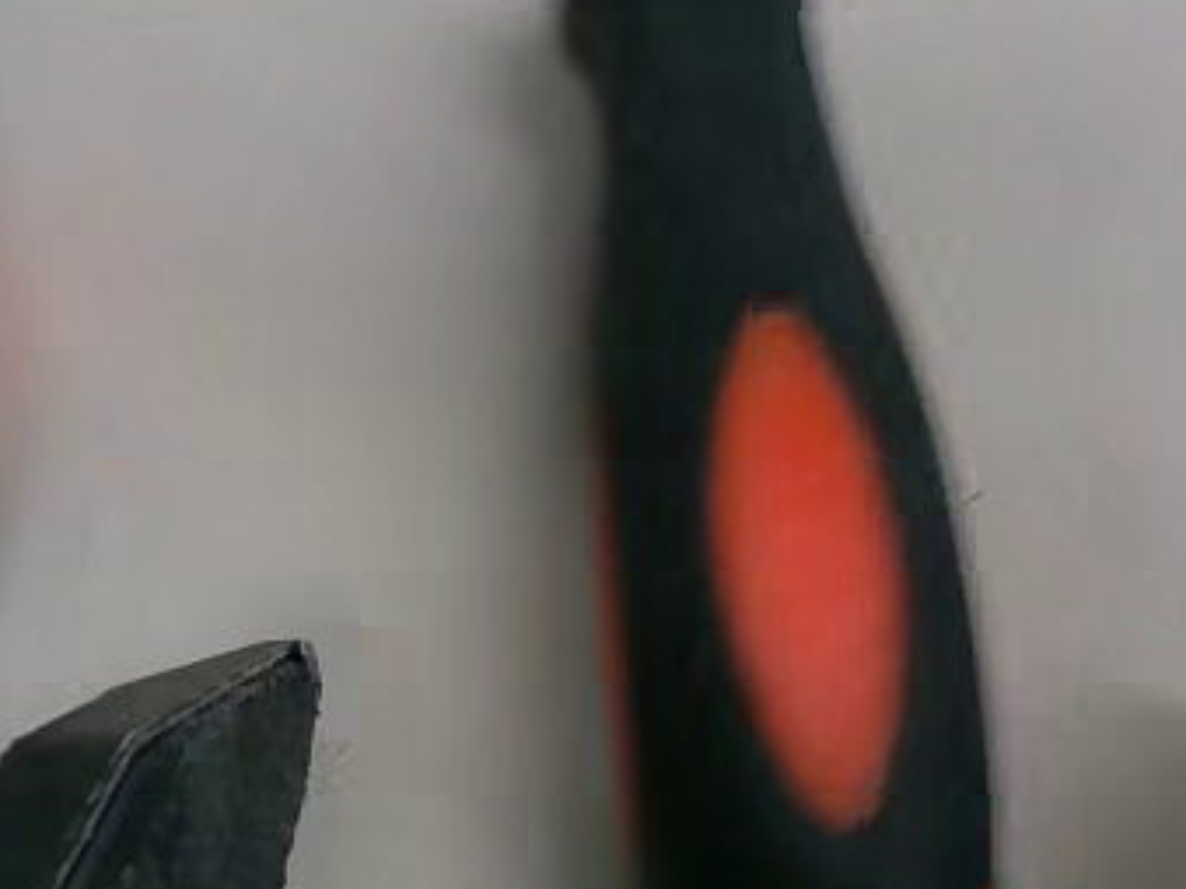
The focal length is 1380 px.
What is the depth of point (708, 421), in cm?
9.7
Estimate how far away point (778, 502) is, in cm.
9.5
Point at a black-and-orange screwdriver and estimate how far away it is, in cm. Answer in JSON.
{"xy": [802, 712], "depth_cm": 9.1}
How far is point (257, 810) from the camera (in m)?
0.086
